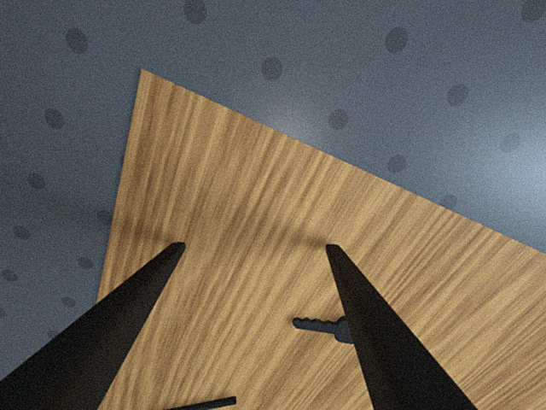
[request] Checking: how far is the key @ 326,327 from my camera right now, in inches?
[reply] I'd estimate 5.9 inches.
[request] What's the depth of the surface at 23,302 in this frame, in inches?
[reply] The surface at 23,302 sits about 6.1 inches away.
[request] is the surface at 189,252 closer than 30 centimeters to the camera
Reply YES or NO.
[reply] YES.
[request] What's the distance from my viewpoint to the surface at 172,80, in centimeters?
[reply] I'd estimate 10.3 centimeters.
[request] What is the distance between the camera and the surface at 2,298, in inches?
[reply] The camera is 6.0 inches from the surface at 2,298.
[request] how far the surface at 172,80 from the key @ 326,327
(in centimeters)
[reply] They're about 16.0 centimeters apart.
